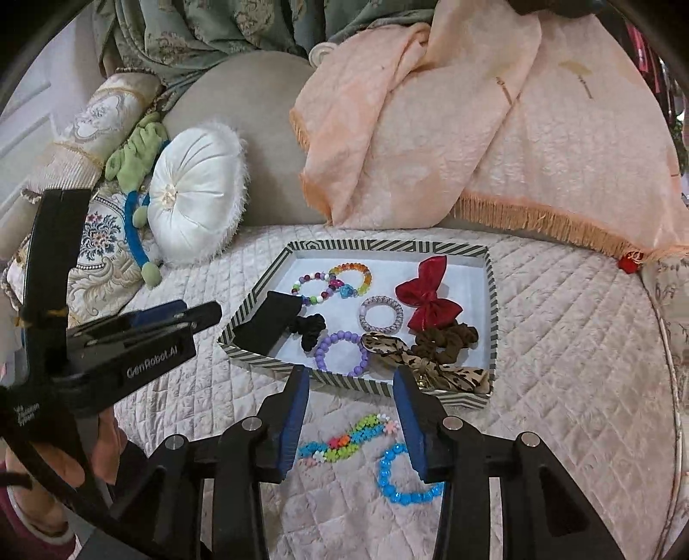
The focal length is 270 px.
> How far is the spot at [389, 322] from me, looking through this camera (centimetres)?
32.3 centimetres.
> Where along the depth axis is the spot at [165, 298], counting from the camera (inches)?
I'd estimate 20.1 inches.
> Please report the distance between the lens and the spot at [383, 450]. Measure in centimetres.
I'd say 21.7 centimetres.
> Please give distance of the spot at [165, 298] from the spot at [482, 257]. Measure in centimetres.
~63.8 centimetres
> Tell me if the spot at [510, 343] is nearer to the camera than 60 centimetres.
yes
